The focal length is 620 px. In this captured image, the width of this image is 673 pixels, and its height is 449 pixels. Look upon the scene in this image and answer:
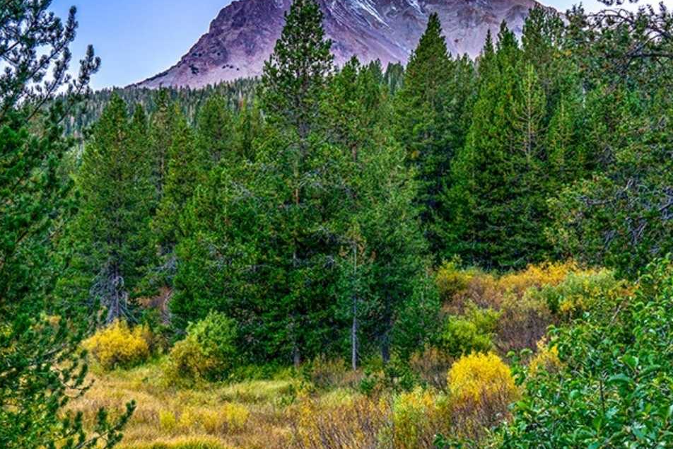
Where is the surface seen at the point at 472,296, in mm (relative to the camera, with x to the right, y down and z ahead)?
(4850, 2590, 21891)

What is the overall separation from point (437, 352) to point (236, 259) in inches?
307

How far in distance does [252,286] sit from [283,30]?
8320 mm

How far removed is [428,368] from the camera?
15.1 metres

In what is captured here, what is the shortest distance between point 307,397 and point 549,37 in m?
30.1

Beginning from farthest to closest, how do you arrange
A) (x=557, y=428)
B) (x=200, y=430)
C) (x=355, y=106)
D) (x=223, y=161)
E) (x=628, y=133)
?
(x=223, y=161), (x=355, y=106), (x=200, y=430), (x=628, y=133), (x=557, y=428)

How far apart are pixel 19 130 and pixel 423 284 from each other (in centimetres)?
1329

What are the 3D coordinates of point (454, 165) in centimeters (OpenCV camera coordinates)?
(598, -298, 3167)

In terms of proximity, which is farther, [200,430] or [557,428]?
[200,430]

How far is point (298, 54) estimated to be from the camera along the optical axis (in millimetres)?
20331

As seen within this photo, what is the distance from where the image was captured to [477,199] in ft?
98.4

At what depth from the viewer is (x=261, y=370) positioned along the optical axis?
20006 millimetres

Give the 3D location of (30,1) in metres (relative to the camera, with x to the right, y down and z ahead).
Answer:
(-2.90, -2.10, 5.99)

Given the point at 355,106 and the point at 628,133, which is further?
the point at 355,106

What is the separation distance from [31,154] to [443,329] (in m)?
12.7

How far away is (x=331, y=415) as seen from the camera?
10013mm

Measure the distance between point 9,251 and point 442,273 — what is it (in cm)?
2021

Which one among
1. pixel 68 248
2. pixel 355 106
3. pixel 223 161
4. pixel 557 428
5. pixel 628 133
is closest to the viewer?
pixel 557 428

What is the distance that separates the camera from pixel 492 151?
1185 inches

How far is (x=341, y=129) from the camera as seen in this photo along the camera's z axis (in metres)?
20.5

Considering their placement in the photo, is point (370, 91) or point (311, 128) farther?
point (370, 91)

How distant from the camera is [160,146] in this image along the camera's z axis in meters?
38.0

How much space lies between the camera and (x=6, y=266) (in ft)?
18.2
